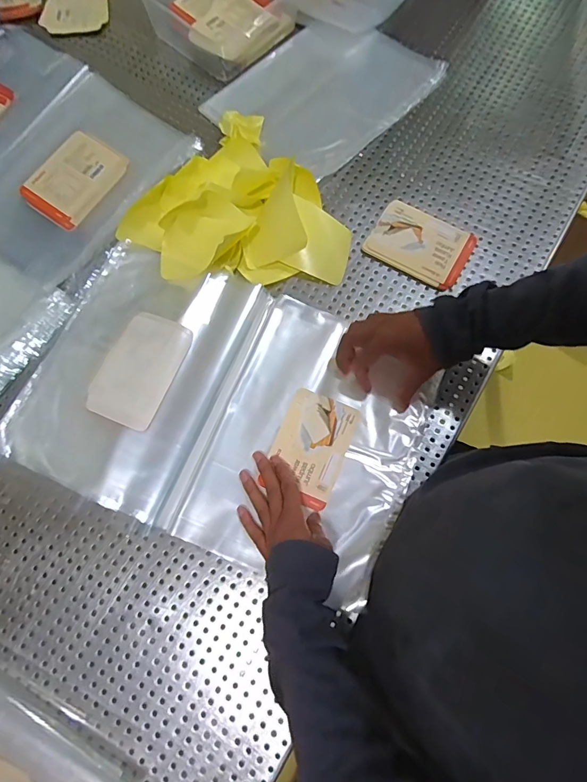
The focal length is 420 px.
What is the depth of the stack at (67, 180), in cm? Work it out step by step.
Edge pixels: (107, 144), (43, 215)
Physical size: about 13.7 cm
Size in pixels = sqrt((107 - 43)^2 + (215 - 144)^2) = 96 px
Depth = focal length * physical size / size in pixels = 420 * 13.7 / 96 = 59.9 cm
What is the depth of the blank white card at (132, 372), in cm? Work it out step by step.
Edge pixels: (164, 318), (111, 421)
Physical size: about 13.9 cm
Size in pixels = sqrt((164 - 111)^2 + (421 - 318)^2) = 116 px
Depth = focal length * physical size / size in pixels = 420 * 13.9 / 116 = 50.3 cm
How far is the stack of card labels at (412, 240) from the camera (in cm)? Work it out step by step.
Edge pixels: (376, 223), (464, 267)
Physical size: about 13.6 cm
Size in pixels = sqrt((464 - 376)^2 + (267 - 223)^2) = 98 px
Depth = focal length * physical size / size in pixels = 420 * 13.6 / 98 = 58.3 cm
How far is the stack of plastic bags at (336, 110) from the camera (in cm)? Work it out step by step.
Edge pixels: (200, 110), (445, 65)
Physical size: about 38.1 cm
Size in pixels = sqrt((445 - 200)^2 + (110 - 65)^2) = 249 px
Depth = focal length * physical size / size in pixels = 420 * 38.1 / 249 = 64.3 cm
